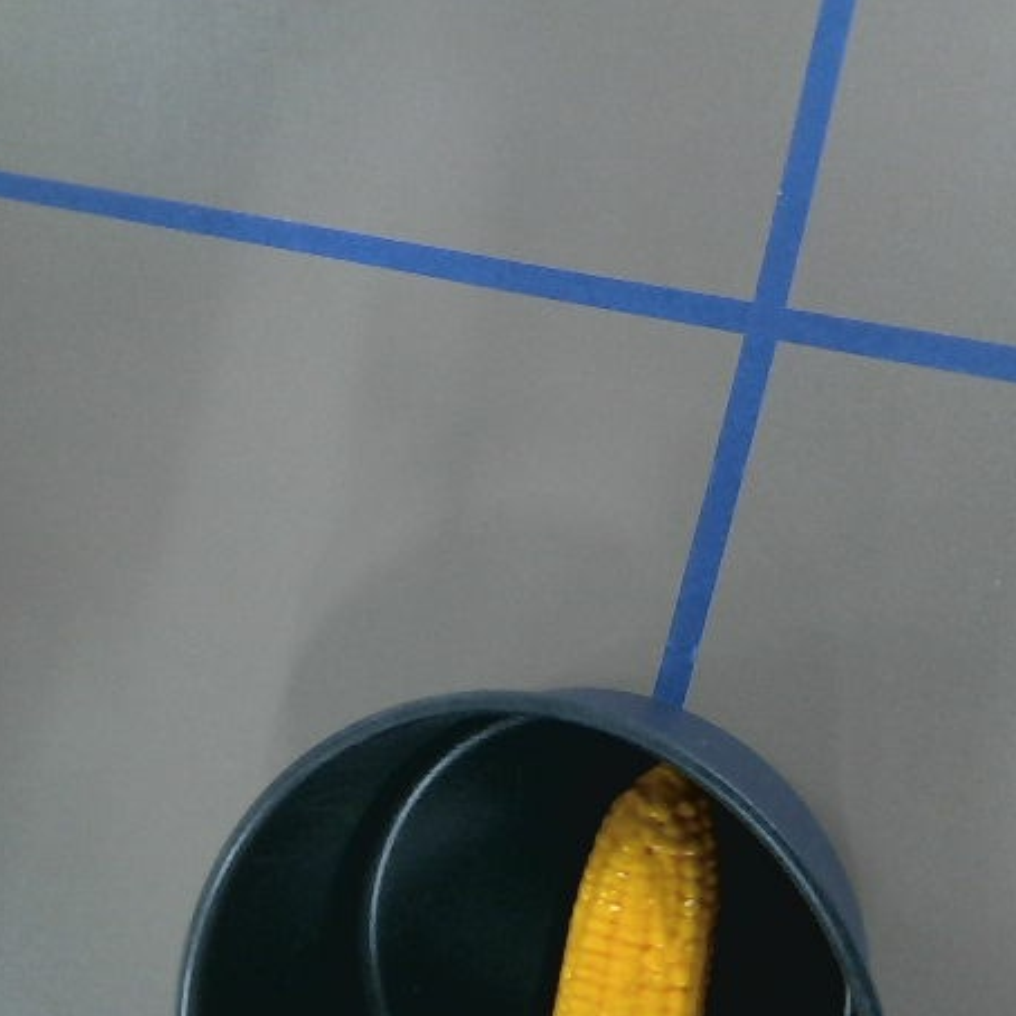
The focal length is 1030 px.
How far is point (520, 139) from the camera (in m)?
0.341
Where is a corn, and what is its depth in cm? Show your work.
Location: (645, 907)
Edge pixels: (574, 913), (712, 930)
Size in pixels = √((712 − 574)² + (930 − 913)²) = 139 px
Actual size ≈ 3.9 cm
Distance = focal length × actual size / size in pixels = 1030 × 3.9 / 139 = 28.9 cm
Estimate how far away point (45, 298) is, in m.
0.392
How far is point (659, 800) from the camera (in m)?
0.294
